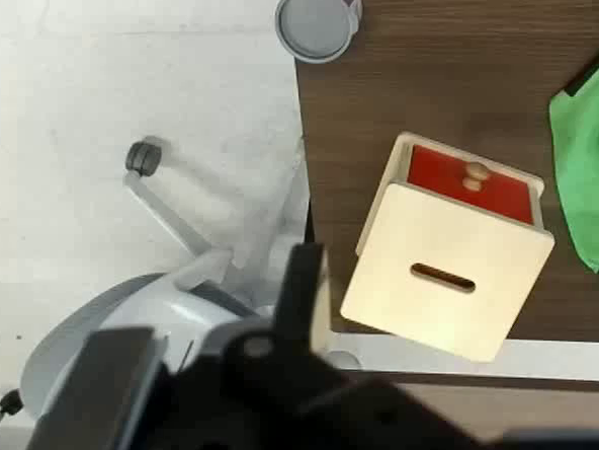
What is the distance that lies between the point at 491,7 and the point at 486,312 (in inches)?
10.65

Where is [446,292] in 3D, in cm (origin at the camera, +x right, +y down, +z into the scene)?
(13.2, 6.0, 65.6)

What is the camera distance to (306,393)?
0.103 meters

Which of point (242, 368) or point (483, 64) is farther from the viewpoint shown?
point (483, 64)

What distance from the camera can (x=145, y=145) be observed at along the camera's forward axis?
1658mm

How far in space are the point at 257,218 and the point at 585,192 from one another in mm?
1109

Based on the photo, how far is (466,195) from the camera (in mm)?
637

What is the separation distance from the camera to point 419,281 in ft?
2.153

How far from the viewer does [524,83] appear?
25.45 inches

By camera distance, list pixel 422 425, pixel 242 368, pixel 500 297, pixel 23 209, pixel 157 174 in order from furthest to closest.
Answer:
pixel 23 209, pixel 157 174, pixel 500 297, pixel 242 368, pixel 422 425

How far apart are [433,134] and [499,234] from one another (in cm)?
13.4

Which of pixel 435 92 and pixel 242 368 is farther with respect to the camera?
pixel 435 92

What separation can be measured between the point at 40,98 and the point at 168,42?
340 mm

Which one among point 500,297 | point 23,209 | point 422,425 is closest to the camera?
point 422,425

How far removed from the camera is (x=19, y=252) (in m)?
1.943

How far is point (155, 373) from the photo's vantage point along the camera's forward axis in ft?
0.362

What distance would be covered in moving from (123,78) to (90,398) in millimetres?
1581

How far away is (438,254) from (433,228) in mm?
27

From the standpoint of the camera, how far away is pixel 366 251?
65.4cm

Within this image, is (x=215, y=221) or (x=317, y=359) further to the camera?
(x=215, y=221)

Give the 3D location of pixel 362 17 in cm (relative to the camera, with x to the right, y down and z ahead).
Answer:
(5.7, -18.6, 65.7)

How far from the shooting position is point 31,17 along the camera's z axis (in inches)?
62.57

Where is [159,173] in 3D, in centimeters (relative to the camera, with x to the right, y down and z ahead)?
(-30.6, -11.6, 171.6)
